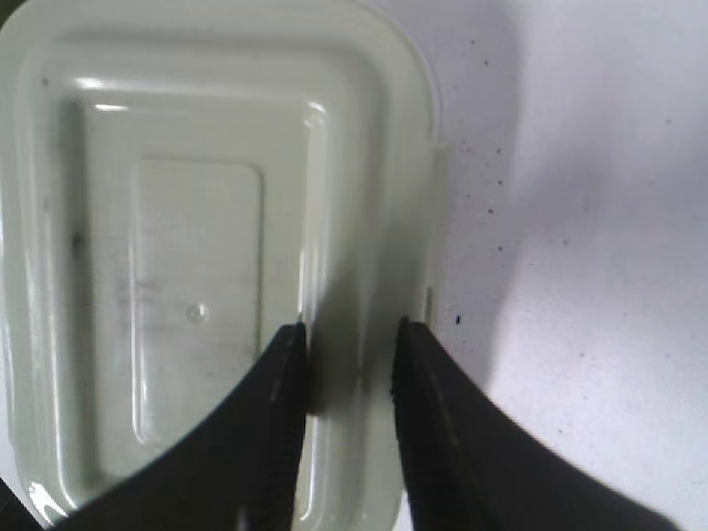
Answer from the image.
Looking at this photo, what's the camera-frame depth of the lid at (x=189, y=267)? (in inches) 5.0 inches.
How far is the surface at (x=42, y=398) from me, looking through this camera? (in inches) 5.3 inches.
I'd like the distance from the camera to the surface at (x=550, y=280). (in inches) 5.7 inches.
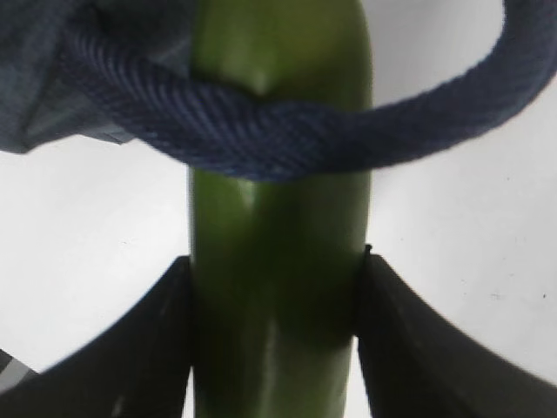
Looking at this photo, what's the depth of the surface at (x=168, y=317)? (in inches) 3.4 inches.
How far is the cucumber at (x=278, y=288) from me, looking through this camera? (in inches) 3.8 inches.
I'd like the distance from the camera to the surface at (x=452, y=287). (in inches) 11.8 inches.
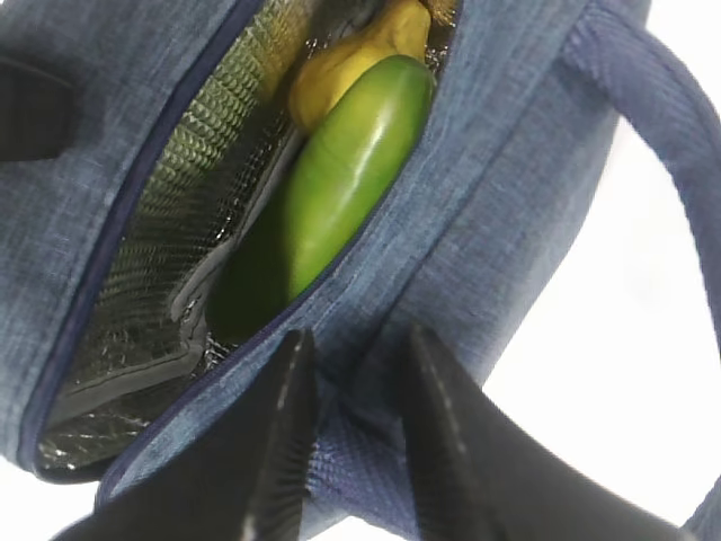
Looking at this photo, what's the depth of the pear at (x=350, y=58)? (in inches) 9.4 inches.
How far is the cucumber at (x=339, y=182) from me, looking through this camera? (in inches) 9.0 inches.
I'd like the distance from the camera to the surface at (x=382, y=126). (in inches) 8.8 inches.
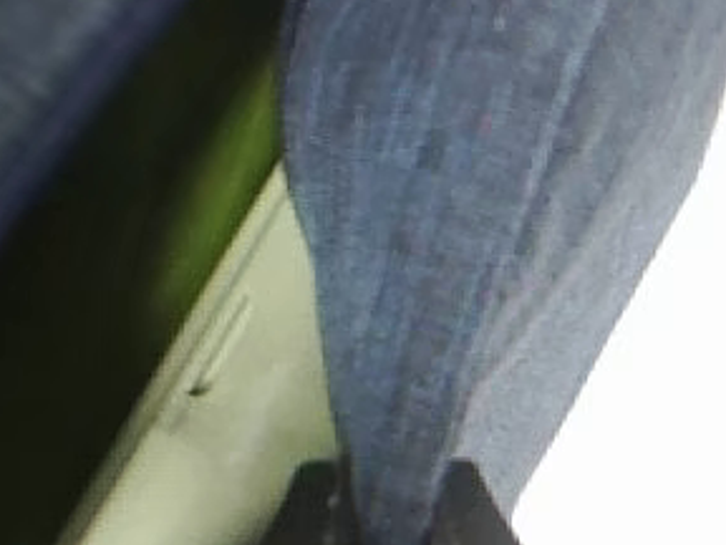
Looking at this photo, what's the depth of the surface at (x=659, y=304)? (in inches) 12.0 inches.
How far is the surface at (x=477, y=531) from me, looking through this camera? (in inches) 4.0 inches.
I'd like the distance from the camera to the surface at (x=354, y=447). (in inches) 4.3 inches.
